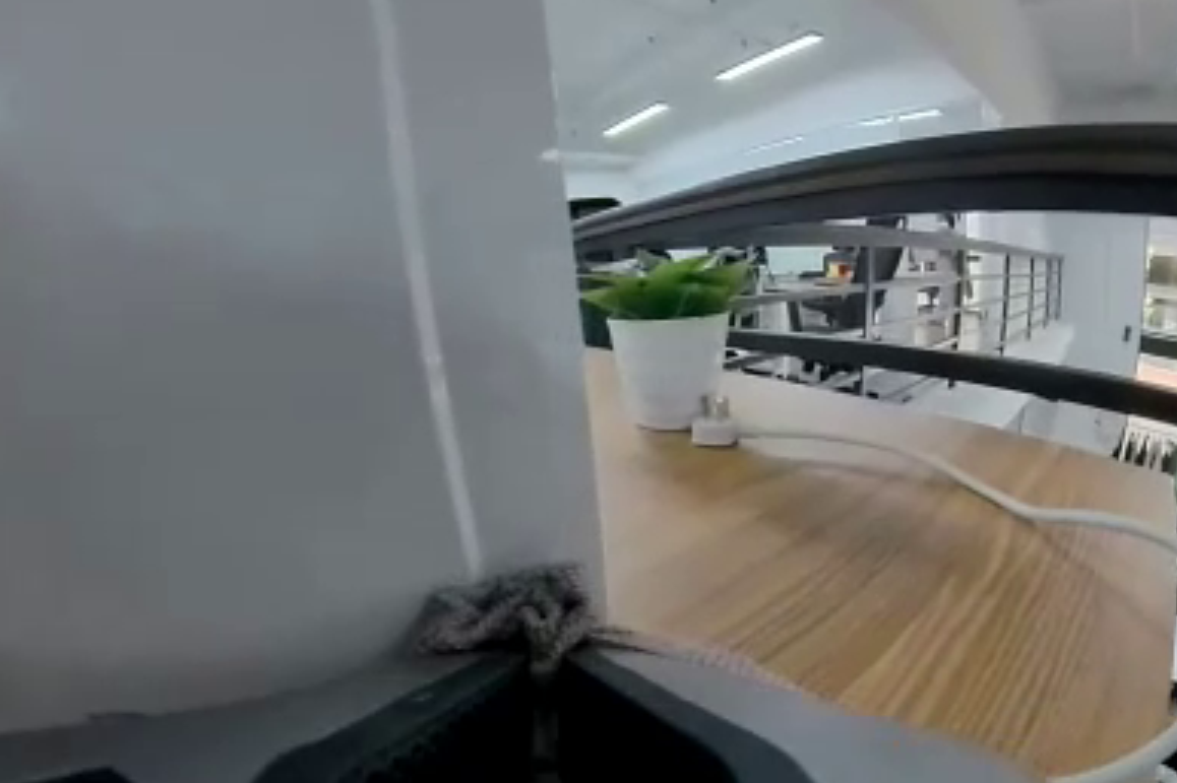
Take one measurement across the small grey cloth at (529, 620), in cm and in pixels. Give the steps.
Real size ~ 4.5 cm
Edges: (419, 620), (596, 620)
Size in pixels = 596 - 419 = 177 px
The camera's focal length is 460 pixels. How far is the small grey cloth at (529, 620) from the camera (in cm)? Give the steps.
Distance from the camera = focal length * real size / size in pixels = 460 * 4.5 / 177 = 11.7 cm
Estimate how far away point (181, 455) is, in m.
0.077
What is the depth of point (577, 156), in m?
5.024
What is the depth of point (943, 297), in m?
2.356
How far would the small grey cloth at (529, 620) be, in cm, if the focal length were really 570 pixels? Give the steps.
Distance from the camera = focal length * real size / size in pixels = 570 * 4.5 / 177 = 14.5 cm
